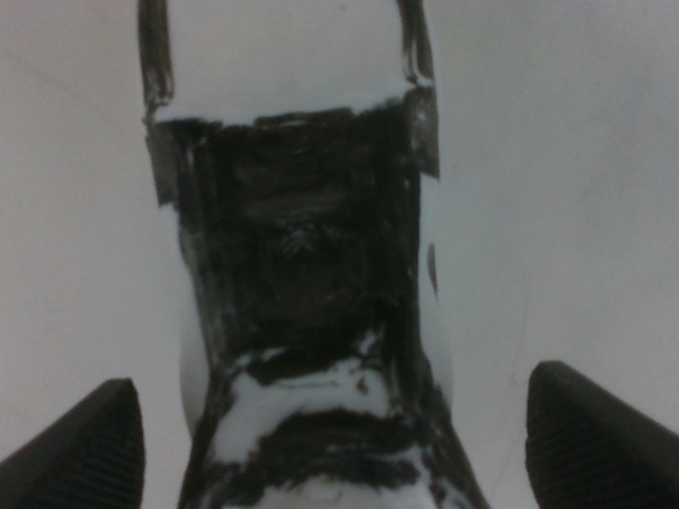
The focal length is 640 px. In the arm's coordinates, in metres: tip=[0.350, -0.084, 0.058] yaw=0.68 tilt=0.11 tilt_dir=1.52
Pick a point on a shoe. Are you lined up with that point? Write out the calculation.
Shoe: at (309, 283)
Where the gripper would land: (332, 342)
Offset right in the image ~ -0.006 m
Offset up in the image ~ 0.033 m
Image right, in the arm's axes = (cos(yaw), sin(yaw)) = (cos(0.68), sin(0.68)) = (0.778, 0.629)
Image up, in the arm's axes = (-sin(yaw), cos(yaw)) = (-0.629, 0.778)
Move = offset right * image right + offset up * image up = -0.006 * (0.778, 0.629) + 0.033 * (-0.629, 0.778) = (-0.025, 0.022) m
Goal = tip + move = (0.350, -0.084) + (-0.025, 0.022) = (0.325, -0.062) m
Length of the move = sqrt((-0.025)**2 + 0.022**2) = 0.033 m
Lined up (within 0.02 m)? 0.033 >= 0.02, so no
